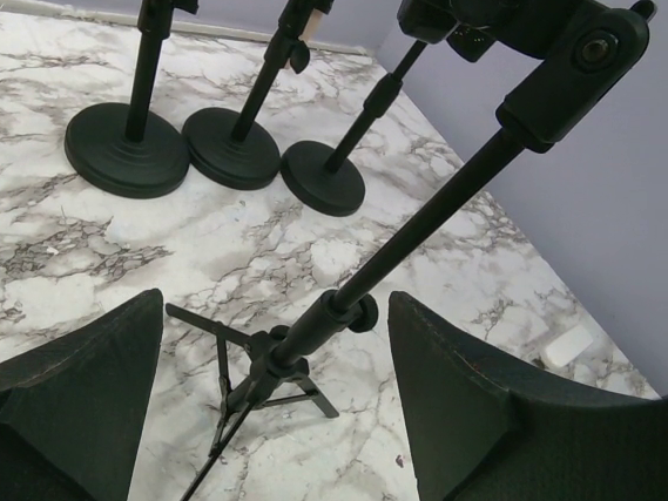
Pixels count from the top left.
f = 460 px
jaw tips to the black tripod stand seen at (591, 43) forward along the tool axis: 0.035 m
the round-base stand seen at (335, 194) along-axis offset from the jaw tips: 0.300 m
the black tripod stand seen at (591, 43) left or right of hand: right
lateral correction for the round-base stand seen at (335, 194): right
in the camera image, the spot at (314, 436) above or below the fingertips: below
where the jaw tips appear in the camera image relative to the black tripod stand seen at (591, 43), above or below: below
